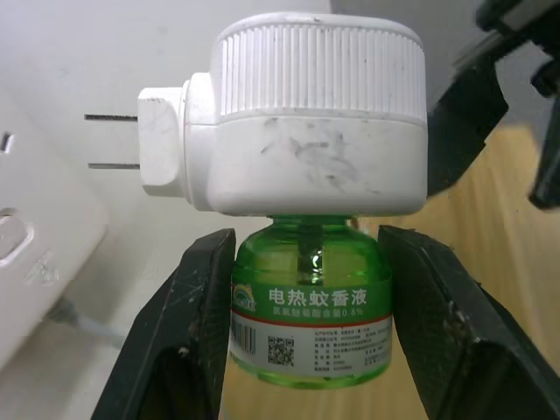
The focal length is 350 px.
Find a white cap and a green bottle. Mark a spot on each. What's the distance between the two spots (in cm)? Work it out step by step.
White cap: at (304, 120), depth ≈ 6.9 cm
Green bottle: at (311, 277), depth ≈ 7.2 cm
Difference in the image plane ≈ 3.2 cm
Depth difference = 7.2 - 6.9 = 0.3 cm
Total distance = √(difference in the image plane² + depth difference²) = √(3.2² + 0.3²) = 3.2 cm
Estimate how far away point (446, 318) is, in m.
0.062
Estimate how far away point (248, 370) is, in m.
0.078
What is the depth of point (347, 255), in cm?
7.4
